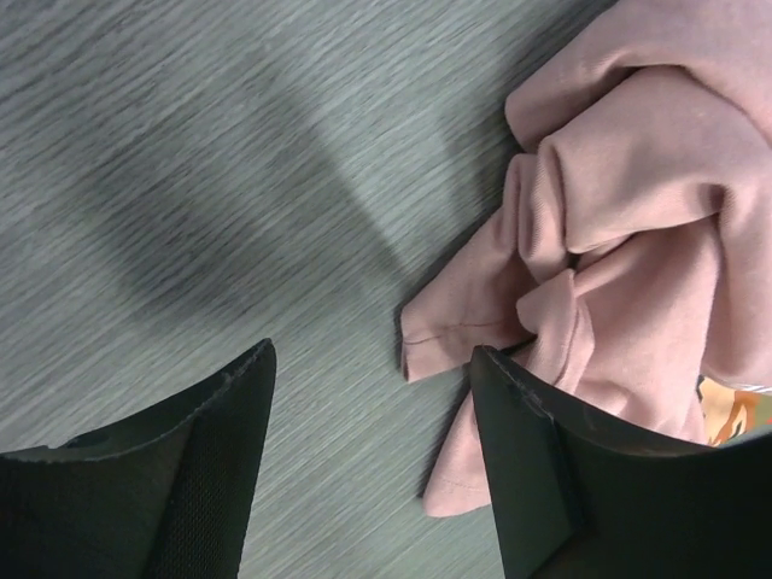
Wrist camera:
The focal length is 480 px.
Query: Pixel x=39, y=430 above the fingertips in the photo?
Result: No.
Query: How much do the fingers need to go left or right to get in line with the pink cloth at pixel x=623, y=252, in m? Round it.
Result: Roughly 0.08m right.
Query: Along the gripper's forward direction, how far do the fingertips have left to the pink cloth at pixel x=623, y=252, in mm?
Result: I'd say 31mm.
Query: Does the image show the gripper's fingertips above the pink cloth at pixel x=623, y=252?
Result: No.
